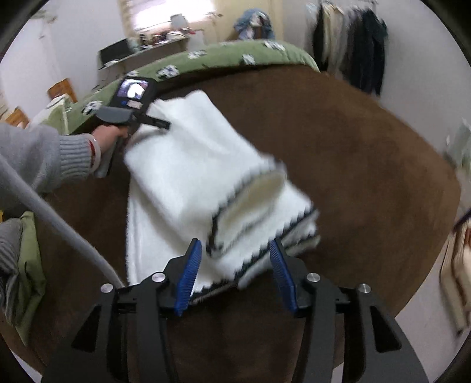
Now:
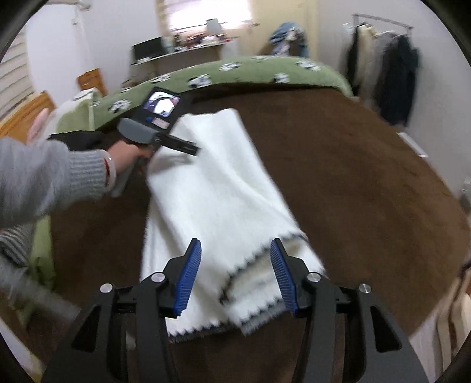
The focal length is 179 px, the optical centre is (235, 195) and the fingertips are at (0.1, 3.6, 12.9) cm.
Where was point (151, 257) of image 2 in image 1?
[135, 234]
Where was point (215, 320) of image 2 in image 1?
[207, 282]
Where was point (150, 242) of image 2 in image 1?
[133, 220]
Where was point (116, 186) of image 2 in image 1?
[100, 166]
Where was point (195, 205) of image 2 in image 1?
[174, 171]
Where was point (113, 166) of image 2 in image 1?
[98, 146]
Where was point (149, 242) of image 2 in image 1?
[132, 220]
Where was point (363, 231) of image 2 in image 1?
[350, 182]
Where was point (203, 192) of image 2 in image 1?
[180, 159]
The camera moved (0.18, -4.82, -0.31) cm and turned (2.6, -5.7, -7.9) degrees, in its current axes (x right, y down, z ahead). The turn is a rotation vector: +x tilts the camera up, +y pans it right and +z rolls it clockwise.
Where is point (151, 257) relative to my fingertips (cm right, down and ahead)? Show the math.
In image 1: (135, 234)
Lens distortion: too large to triangulate
Depth by eye ≈ 24.6 cm
Right of the camera ≈ -13.2 cm
Down from the camera ≈ 9.7 cm
From the fingertips = (right, down, depth) − fingertips = (-13.2, 9.7, 24.6) − (0.1, 3.6, 12.9) = (-13.3, 6.1, 11.7) cm
Between the fingers? no
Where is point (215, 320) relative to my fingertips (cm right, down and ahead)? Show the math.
In image 1: (207, 282)
Lens distortion: too large to triangulate
Depth by eye ≈ 18.3 cm
Right of the camera ≈ -2.6 cm
Down from the camera ≈ 15.6 cm
From the fingertips = (right, down, depth) − fingertips = (-2.6, 15.6, 18.3) − (0.1, 3.6, 12.9) = (-2.7, 12.0, 5.4) cm
Between the fingers? no
